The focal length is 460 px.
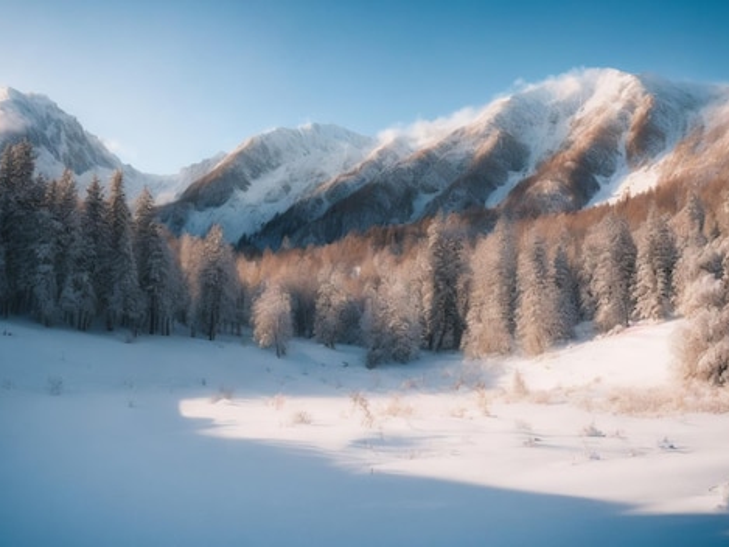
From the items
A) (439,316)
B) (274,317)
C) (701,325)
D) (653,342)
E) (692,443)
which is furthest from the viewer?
(439,316)

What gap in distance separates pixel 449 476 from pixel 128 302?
4292 cm

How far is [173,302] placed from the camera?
49.0 metres

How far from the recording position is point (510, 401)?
20.0 metres

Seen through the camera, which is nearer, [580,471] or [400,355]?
[580,471]

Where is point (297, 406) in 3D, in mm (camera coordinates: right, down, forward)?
(-2474, 4873, 16626)

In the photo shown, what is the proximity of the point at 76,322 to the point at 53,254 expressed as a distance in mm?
7105

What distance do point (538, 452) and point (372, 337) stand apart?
146 feet

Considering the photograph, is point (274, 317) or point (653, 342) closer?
point (653, 342)

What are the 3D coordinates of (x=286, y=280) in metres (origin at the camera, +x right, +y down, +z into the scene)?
(-13.45, 1.23, 77.74)

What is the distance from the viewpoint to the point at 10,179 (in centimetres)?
3935

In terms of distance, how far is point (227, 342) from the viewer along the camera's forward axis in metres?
54.0

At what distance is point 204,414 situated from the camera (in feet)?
43.4

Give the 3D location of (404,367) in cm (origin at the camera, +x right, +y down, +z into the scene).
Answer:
(428, 1025, 5045)

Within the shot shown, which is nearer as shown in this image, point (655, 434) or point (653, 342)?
point (655, 434)

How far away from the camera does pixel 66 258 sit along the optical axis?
4016 cm

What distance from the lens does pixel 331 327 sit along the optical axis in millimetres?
61496

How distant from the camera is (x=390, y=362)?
171 feet

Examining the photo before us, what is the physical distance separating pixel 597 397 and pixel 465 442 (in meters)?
15.5

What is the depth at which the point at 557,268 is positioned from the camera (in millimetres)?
53052

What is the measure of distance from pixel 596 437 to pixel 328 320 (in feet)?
169

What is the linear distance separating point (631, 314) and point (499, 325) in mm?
13565

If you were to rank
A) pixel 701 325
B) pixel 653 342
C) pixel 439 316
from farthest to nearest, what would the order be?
pixel 439 316, pixel 653 342, pixel 701 325
